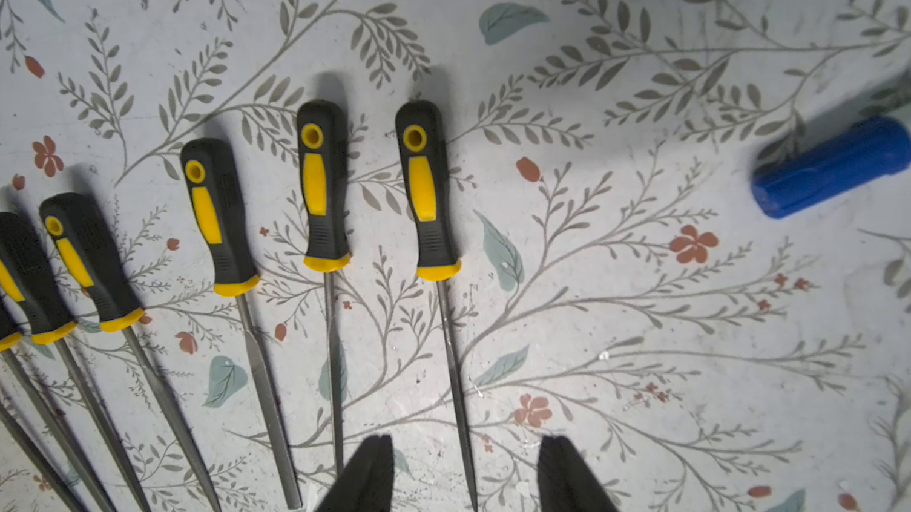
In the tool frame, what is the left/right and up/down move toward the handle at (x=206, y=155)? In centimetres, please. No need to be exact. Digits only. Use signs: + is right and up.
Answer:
[-11, 4]
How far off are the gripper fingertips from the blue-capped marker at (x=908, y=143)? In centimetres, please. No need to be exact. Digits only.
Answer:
15
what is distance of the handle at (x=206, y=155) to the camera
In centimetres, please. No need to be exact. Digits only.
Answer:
16
